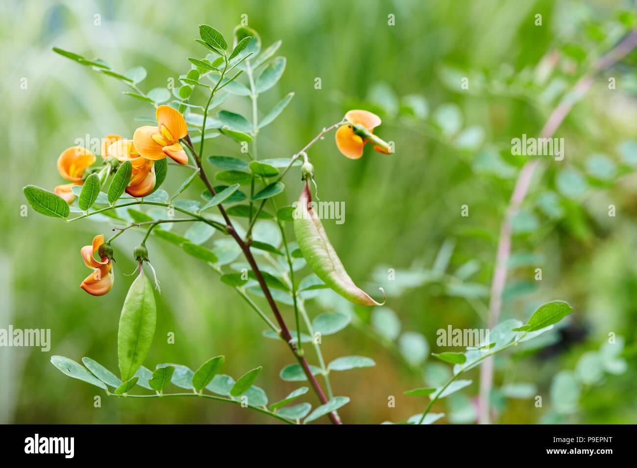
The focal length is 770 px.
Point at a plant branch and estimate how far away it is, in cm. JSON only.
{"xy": [264, 286], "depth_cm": 22.8}
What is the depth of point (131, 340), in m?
0.210
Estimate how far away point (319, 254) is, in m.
0.213
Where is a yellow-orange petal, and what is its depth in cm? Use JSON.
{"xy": [74, 163], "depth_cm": 23.1}
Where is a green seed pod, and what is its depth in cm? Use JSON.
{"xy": [324, 253], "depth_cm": 21.4}
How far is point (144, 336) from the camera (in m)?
0.211
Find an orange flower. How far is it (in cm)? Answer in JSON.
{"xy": [100, 268], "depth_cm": 21.4}
